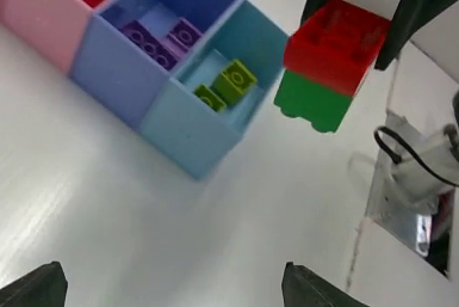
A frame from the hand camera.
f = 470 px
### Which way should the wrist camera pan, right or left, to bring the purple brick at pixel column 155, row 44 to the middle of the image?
left

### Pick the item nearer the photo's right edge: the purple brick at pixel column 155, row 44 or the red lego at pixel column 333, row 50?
the red lego

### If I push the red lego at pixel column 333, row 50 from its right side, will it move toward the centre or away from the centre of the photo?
toward the centre

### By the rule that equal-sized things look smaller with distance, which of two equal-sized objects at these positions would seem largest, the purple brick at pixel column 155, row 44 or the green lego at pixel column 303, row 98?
the green lego

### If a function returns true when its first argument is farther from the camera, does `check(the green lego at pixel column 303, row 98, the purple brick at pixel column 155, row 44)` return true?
no

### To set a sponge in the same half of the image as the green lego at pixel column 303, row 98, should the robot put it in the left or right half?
right

